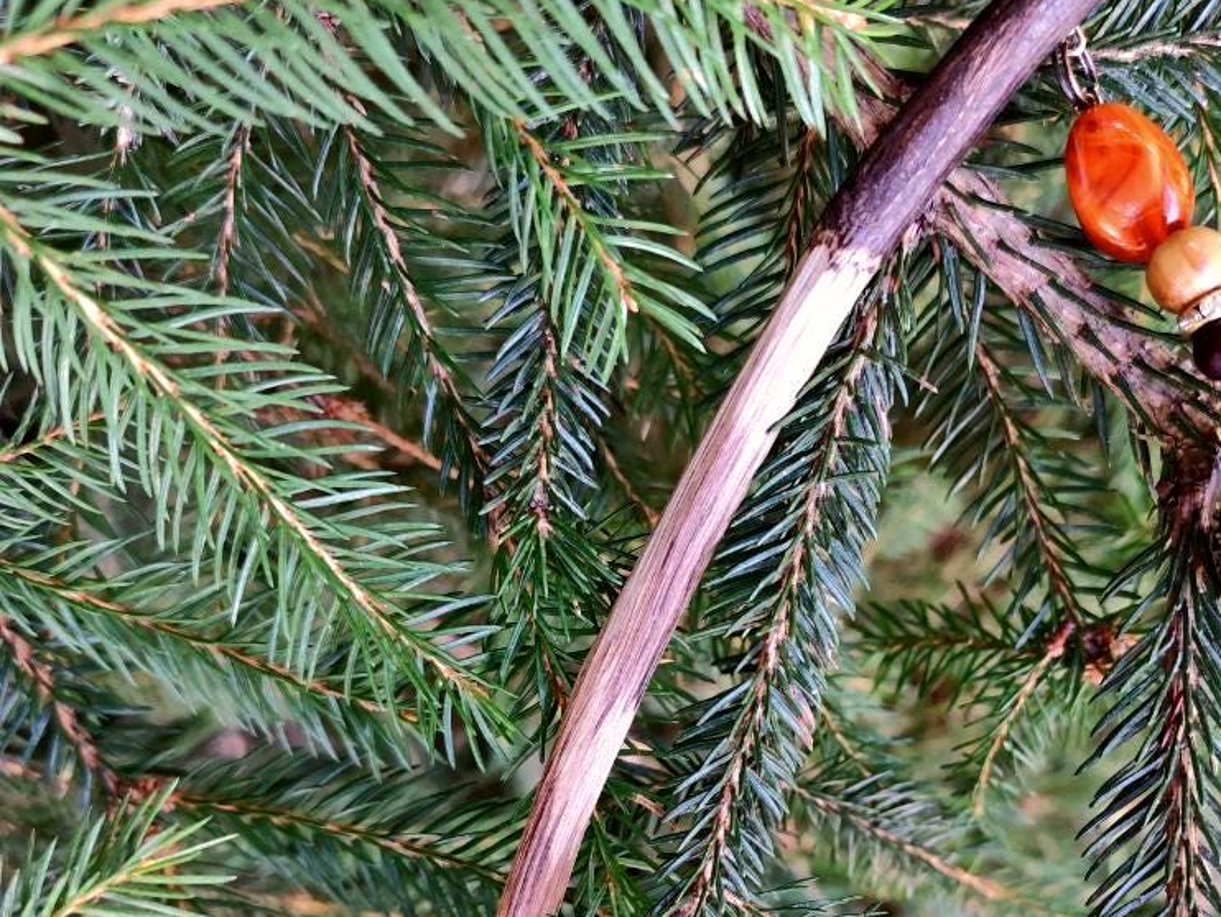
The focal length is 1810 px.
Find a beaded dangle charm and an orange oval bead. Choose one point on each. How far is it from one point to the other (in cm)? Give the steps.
Beaded dangle charm: at (1202, 288), depth ≈ 22.8 cm
Orange oval bead: at (1126, 181), depth ≈ 22.7 cm
Gap in the image plane ≈ 1.6 cm
Depth gap = 22.8 − 22.7 = 0.1 cm
Distance = √(gap in the image plane² + depth gap²) = √(1.6² + 0.1²) = 1.6 cm
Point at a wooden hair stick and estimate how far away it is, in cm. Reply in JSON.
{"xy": [716, 498], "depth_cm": 22.4}
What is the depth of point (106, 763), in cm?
28.3
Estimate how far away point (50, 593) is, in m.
0.252
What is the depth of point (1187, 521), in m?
0.231
